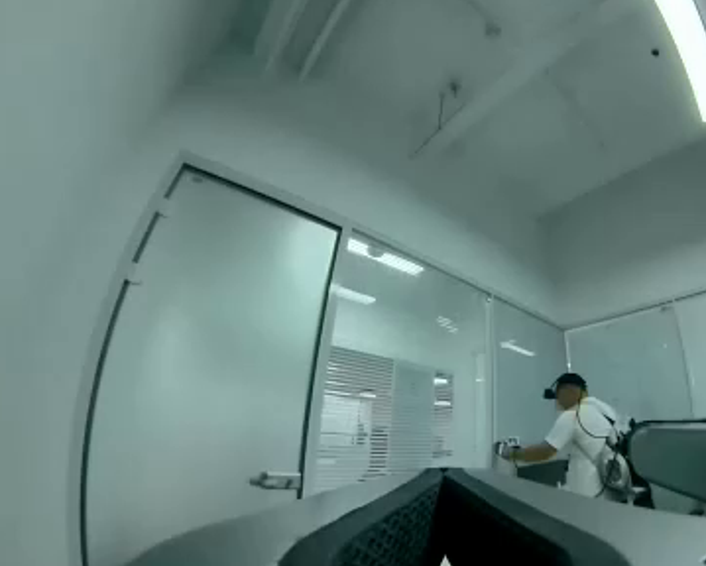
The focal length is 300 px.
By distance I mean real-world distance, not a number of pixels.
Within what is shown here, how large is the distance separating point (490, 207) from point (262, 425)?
249.2 centimetres

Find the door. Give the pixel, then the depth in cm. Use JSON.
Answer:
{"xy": [203, 382], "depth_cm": 117.5}

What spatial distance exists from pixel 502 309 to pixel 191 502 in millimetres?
2291

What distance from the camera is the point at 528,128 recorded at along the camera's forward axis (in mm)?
2124

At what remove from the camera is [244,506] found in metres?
1.044

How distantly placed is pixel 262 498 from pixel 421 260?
5.133 ft

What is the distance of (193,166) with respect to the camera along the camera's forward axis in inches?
56.34

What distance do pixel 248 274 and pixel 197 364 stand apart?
45.5 cm

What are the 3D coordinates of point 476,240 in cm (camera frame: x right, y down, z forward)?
(97.4, -36.2, 224.7)

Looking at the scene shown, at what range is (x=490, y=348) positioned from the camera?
1943mm

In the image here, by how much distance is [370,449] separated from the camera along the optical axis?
1.345 meters

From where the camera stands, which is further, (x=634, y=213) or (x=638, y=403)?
(x=634, y=213)

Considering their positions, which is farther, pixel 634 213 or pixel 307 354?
pixel 634 213

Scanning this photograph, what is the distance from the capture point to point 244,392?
1227 millimetres

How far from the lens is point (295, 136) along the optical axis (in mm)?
1761

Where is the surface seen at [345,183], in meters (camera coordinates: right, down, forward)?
(-0.060, -0.599, 1.816)

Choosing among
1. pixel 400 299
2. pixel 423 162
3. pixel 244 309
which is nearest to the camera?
pixel 244 309

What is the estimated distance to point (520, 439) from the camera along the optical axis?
5.835 feet
